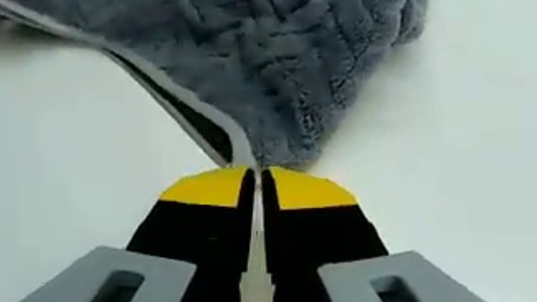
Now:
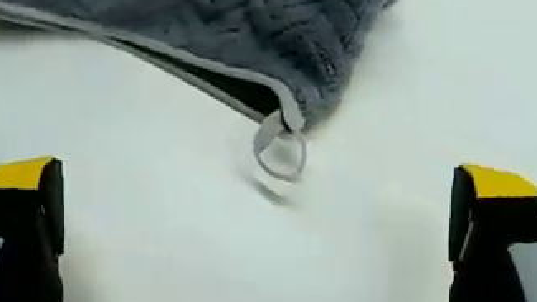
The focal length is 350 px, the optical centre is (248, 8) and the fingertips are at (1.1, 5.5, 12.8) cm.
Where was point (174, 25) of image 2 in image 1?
[168, 42]
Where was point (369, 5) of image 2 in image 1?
[371, 45]
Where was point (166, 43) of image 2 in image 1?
[152, 64]
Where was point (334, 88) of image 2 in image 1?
[308, 143]
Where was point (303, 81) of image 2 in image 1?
[273, 130]
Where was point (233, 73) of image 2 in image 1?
[201, 109]
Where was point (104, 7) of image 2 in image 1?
[105, 17]
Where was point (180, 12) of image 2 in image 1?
[176, 28]
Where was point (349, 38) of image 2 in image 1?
[339, 84]
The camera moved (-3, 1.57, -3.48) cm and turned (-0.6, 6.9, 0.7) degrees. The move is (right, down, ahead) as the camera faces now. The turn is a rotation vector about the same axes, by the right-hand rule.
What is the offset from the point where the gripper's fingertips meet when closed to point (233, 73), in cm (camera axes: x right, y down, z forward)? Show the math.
Same point in image 1: (201, 109)
Lens distortion: small
With the camera's turn undone = (201, 109) rotated by (0.6, -6.9, -0.7) degrees = (159, 108)
Disparity in x = 159 - 233 = -74 px
Pixels from centre = 159 - 248 = -89 px
Depth = (focal length * move right - pixels from centre * move ahead) / disparity = (350 * (-3) - (-89) * (-3.48)) / (-74) = (-1050 - 309.72) / (-74) = -1359.72 / (-74) = 18.4 cm
Right of the camera = (x - centre x) * depth / focal length = (233 - 248) * 18.4 / 350 = -0.8 cm
Down from the camera = (y - centre y) * depth / focal length = (73 - 8) * 18.4 / 350 = 3.4 cm
From the fingertips = (right, down, depth) - fingertips = (-0.8, 3.4, 18.4) - (1.1, 5.5, 12.8) = (-1.9, -2.1, 5.6) cm
Between the fingers? no
